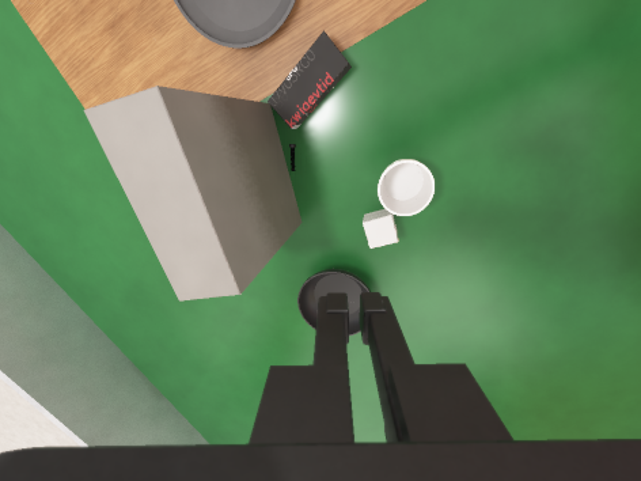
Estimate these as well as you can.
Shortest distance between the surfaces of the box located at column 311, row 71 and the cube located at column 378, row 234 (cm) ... 14.6
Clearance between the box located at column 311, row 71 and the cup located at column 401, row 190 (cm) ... 11.3
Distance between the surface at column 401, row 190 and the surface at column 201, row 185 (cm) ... 25.8
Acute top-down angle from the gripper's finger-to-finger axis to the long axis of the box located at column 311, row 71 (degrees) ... 43
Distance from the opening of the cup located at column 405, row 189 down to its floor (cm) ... 5.1
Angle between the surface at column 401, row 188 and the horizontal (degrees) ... 0
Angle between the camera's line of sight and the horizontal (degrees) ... 65
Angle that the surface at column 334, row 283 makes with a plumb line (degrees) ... 90
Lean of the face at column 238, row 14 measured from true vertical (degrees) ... 90
